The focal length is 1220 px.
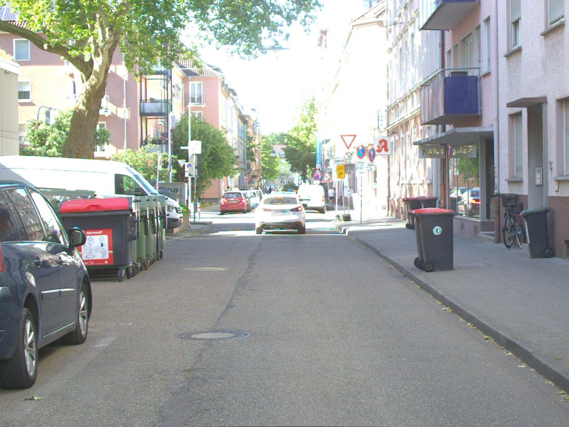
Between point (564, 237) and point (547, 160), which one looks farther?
point (547, 160)

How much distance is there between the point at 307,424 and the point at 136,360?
334 cm

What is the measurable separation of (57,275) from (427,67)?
3642cm

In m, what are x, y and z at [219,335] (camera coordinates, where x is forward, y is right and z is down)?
(12.78, -0.69, 1.27)

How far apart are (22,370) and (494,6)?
74.7 ft

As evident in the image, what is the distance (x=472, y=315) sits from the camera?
48.0 ft

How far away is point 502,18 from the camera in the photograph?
2864 cm

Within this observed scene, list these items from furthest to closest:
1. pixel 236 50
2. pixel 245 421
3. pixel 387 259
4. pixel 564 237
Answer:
pixel 236 50 → pixel 387 259 → pixel 564 237 → pixel 245 421

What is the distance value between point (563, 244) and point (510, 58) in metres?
6.70

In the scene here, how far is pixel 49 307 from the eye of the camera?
9951 mm

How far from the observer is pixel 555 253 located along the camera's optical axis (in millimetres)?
22337

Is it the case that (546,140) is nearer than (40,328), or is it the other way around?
(40,328)

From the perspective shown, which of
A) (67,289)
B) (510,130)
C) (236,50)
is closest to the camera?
(67,289)

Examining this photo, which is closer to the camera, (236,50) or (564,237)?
(564,237)

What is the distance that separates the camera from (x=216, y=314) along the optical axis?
14767 millimetres

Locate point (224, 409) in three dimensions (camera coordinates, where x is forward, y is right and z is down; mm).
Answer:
(8474, -416, 1352)

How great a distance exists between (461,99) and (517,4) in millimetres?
4078

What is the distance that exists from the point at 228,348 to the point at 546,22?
14.4 metres

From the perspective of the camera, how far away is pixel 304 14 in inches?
1947

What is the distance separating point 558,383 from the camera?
9.77 meters

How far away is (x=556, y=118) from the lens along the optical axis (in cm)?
2280

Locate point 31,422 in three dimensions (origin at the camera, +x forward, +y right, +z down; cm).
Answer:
(816, -170, 139)

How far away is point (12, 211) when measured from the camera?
9.82m
